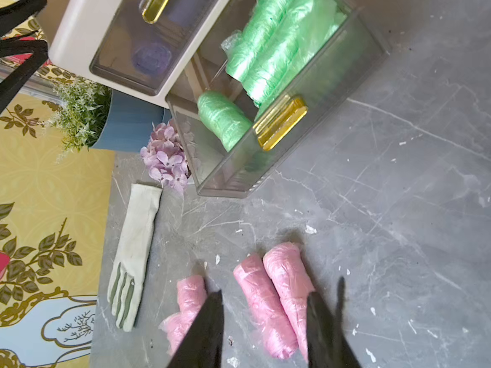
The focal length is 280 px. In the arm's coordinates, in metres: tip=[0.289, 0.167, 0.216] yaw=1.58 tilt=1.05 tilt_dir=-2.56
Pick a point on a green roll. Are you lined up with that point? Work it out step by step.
Green roll: pixel (221, 115)
Going straight down, the gripper lands at: (430, 280)
Error right in the image ≈ -0.131 m
Error up in the image ≈ 0.139 m
Image right, in the arm's axes = (cos(yaw), sin(yaw)) = (cos(1.58), sin(1.58)) = (-0.009, 1.000)
Image up, in the arm's axes = (-sin(yaw), cos(yaw)) = (-1.000, -0.009)
Move = error right · image right + error up · image up = -0.131 · (-0.009, 1.000) + 0.139 · (-1.000, -0.009) = (-0.138, -0.132) m
Goal = tip + move = (0.289, 0.167) + (-0.138, -0.132) = (0.151, 0.035) m
Length of the move = √((-0.138)² + (-0.132)²) = 0.191 m
Lined up (within 0.02 m)? 0.191 ≥ 0.02, so no
